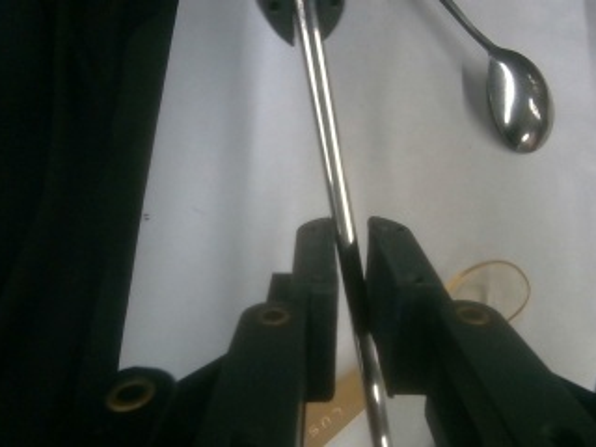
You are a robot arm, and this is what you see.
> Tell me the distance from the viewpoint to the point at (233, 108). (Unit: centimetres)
17.9 cm
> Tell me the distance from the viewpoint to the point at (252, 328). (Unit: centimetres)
6.7 cm
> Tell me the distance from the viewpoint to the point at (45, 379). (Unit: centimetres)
19.7 cm
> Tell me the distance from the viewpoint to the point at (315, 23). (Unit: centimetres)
9.6 cm
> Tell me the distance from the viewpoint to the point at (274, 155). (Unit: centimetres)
17.7 cm
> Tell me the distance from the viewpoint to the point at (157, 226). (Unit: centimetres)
16.5 cm
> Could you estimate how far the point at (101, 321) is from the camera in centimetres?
16.0 cm
